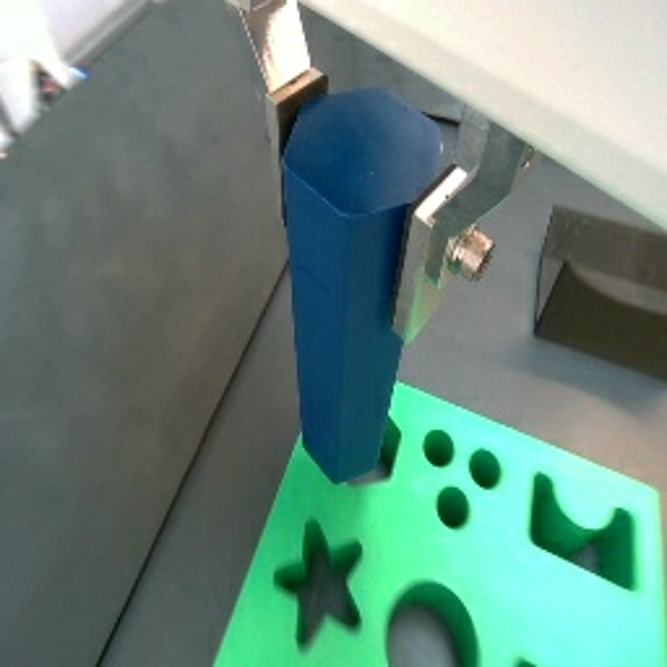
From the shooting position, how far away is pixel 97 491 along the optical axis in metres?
0.280

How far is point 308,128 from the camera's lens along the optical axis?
5.38 inches

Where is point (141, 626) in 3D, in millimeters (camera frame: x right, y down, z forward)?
(-129, 153, 284)

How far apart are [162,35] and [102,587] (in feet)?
1.124

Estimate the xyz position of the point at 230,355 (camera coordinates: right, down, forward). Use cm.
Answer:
(-8.6, 1.3, 37.0)

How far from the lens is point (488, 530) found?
255 mm

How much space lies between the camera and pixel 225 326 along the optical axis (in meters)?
0.370

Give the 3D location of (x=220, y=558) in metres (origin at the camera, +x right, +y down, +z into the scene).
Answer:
(-0.079, 0.124, 0.303)

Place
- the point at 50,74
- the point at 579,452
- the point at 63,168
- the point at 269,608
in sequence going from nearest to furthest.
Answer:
the point at 269,608
the point at 63,168
the point at 579,452
the point at 50,74

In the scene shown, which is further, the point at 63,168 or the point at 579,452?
the point at 579,452

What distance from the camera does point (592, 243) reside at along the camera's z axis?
40.0cm

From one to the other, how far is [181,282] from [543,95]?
0.320 metres

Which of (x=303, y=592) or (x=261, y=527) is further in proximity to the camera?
(x=261, y=527)

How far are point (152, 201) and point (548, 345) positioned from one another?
0.363 meters

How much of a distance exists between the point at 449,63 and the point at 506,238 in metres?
0.406

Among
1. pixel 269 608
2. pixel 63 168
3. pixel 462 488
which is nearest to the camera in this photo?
pixel 269 608

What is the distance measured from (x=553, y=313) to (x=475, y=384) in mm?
83

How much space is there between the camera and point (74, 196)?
0.966 feet

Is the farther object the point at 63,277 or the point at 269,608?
the point at 63,277

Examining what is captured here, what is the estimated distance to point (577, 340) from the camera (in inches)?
14.32

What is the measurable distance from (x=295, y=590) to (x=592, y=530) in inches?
7.66

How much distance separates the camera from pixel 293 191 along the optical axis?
0.432 ft

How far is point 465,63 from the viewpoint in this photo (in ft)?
0.240
